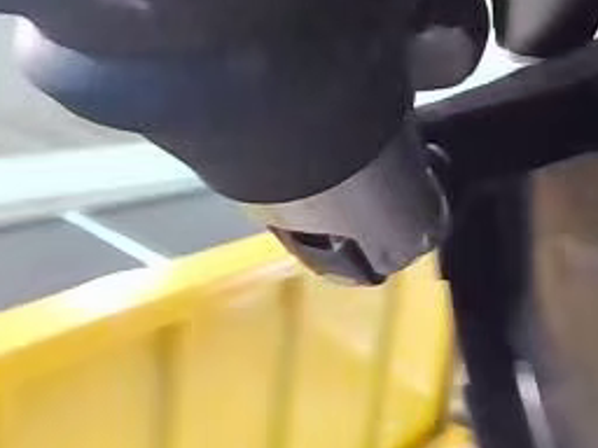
- what depth is point (117, 19) at
Measure in cm. Tell me briefly.
- Depth: 5.8 cm.
- what depth is point (332, 101) at
Measure in cm. Tell me briefly.
- Depth: 7.0 cm.
- what depth is point (468, 176) at
Measure in cm. Tell me briefly.
- Depth: 13.2 cm.
